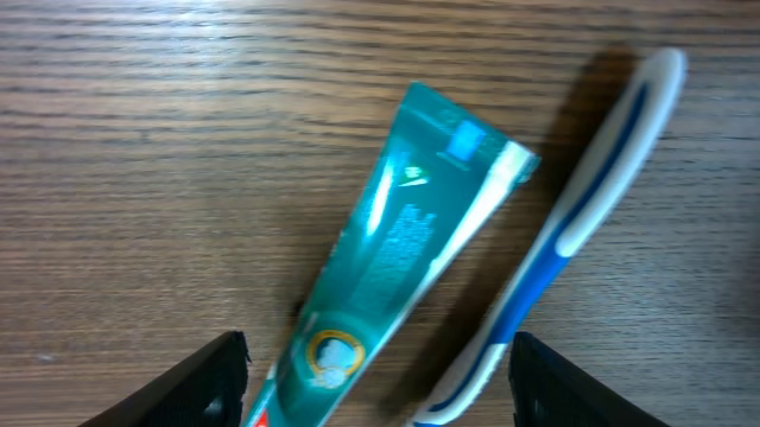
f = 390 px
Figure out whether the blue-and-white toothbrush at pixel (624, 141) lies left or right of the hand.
right
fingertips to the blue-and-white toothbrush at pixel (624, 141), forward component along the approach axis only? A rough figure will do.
approximately 1 centimetre
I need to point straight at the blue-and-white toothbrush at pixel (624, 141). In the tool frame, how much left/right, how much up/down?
5.3 cm right, 5.0 cm up
